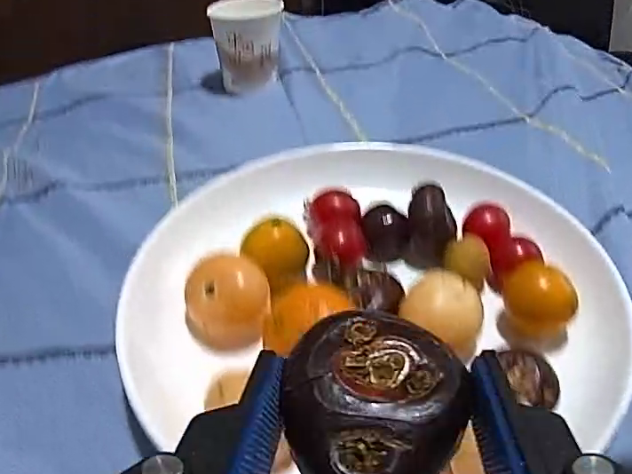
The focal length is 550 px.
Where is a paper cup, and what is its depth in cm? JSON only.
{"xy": [242, 21], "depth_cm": 45.6}
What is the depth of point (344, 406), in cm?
10.5
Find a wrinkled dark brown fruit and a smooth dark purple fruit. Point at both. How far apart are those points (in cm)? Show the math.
Wrinkled dark brown fruit: pixel (375, 398), depth ~ 10.7 cm
Smooth dark purple fruit: pixel (385, 225), depth ~ 30.7 cm
Gap across the image ~ 3.7 cm
Depth gap = 30.7 - 10.7 = 20.0 cm
Straight-line distance = sqrt(gap across the image**2 + depth gap**2) = sqrt(3.7**2 + 20.0**2) = 20.3 cm
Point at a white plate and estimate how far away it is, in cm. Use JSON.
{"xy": [163, 366], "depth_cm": 23.4}
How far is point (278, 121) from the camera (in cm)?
46.9
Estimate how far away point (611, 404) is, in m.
0.215
